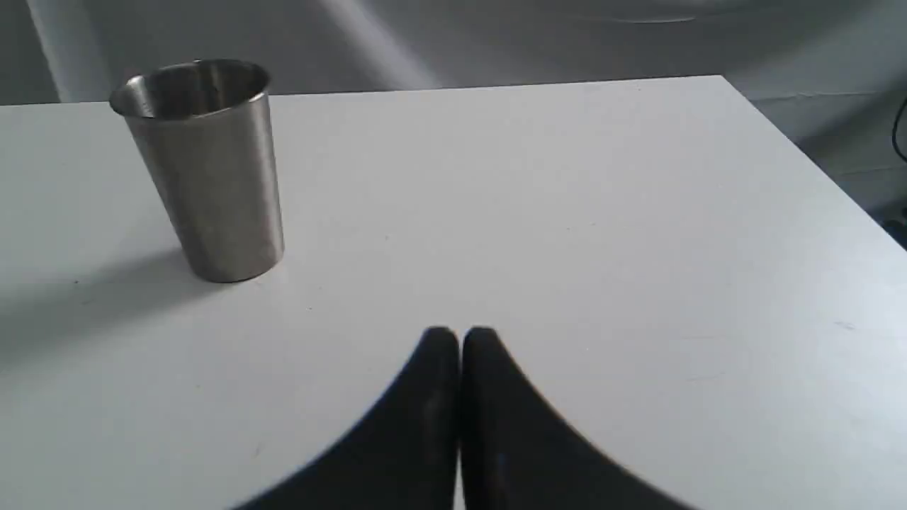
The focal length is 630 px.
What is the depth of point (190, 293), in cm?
40.2
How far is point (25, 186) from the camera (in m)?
0.507
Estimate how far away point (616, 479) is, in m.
0.068
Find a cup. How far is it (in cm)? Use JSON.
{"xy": [222, 149], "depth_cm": 35.5}
